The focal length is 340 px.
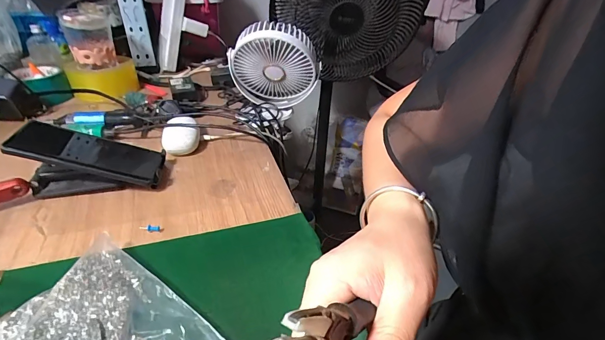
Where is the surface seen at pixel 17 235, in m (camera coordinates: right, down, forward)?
(-0.315, 0.073, 0.376)

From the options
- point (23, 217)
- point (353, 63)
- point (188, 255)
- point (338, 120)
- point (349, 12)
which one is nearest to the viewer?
point (188, 255)

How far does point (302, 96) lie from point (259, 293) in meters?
0.403

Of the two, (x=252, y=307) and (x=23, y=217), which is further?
(x=23, y=217)

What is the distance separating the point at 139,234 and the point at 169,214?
0.039 metres

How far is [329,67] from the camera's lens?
99.9 cm

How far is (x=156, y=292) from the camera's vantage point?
309mm

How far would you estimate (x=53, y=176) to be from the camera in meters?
0.433

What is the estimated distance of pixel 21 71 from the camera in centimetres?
67.5

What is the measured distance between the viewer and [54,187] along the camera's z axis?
43.3cm

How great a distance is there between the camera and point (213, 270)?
1.125 feet

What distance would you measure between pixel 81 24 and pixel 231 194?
0.478 meters

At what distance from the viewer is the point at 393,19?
2.958 feet

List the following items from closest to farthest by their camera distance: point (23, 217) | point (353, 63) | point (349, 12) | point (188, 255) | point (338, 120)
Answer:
point (188, 255), point (23, 217), point (349, 12), point (353, 63), point (338, 120)

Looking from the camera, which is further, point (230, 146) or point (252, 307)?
point (230, 146)

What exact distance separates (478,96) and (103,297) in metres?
0.355

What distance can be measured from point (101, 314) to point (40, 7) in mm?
759

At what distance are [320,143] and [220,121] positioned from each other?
67.5cm

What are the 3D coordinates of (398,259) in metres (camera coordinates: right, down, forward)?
(0.049, 0.046, 0.173)

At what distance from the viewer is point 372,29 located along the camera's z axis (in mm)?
921

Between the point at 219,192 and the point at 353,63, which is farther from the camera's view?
the point at 353,63

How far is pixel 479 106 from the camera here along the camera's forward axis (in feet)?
0.884

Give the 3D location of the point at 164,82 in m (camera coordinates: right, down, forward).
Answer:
(-0.306, -0.195, 0.752)
